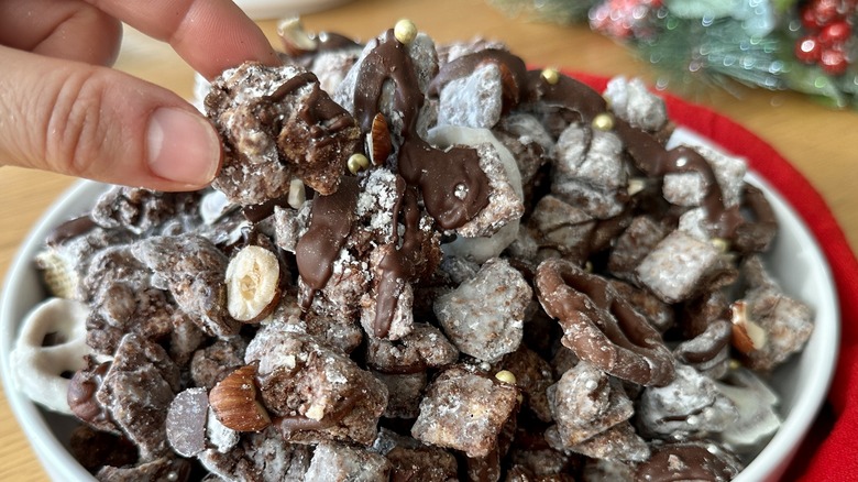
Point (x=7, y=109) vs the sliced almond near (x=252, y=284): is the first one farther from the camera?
no
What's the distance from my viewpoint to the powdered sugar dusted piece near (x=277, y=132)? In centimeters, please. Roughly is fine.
21
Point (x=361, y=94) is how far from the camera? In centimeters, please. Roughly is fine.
23
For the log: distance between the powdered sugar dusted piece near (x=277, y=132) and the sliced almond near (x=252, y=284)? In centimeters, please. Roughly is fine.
4
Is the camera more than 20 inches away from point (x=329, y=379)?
no
